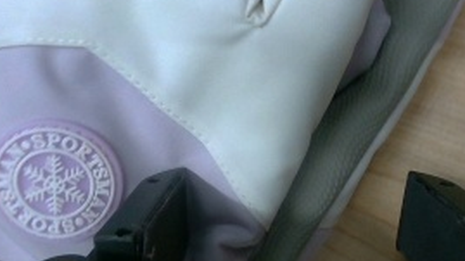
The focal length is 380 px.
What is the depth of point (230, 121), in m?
0.087
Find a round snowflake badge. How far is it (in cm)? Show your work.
Pixel: (54, 170)
Edges: (56, 123), (56, 237)
Span in the image = 237 - 123 = 114 px
Actual span ~ 2.8 cm
Depth = focal length * actual span / span in the image = 380 * 2.8 / 114 = 9.3 cm
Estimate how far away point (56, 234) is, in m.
0.092
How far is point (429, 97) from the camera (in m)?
0.121
